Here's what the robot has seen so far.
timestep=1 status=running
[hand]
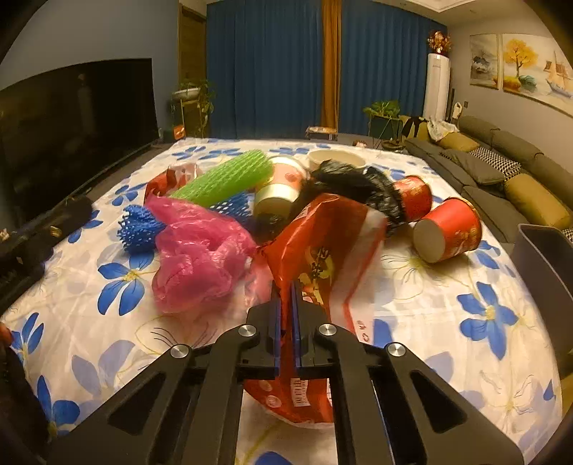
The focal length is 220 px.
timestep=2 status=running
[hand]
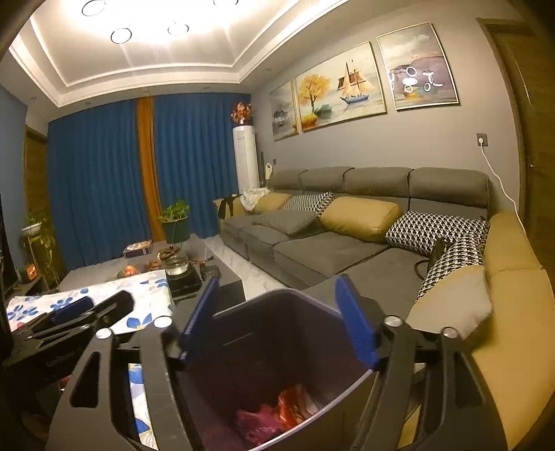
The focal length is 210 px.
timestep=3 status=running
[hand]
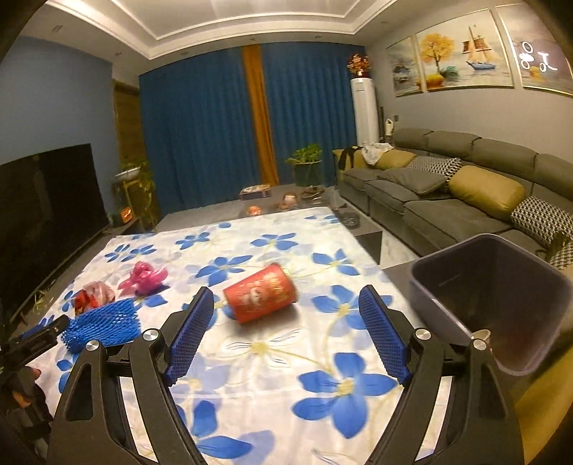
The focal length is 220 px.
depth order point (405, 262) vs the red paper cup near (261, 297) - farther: point (405, 262)
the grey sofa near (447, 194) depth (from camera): 141.0 cm
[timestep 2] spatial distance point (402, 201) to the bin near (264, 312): 148.7 cm
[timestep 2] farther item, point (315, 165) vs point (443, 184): point (315, 165)
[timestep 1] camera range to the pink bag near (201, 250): 13.2 cm
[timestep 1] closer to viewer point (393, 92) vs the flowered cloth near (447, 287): the flowered cloth near (447, 287)
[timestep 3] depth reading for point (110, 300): 29.4 cm
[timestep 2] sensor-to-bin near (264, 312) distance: 34.7 cm
